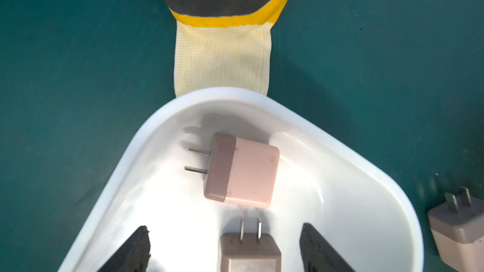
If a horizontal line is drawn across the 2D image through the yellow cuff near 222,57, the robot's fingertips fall below it.
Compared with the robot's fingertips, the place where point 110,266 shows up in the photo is lower.
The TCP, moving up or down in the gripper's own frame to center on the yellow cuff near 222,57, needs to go 0.051 m up.
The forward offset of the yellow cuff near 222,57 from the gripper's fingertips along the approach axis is 0.088 m.
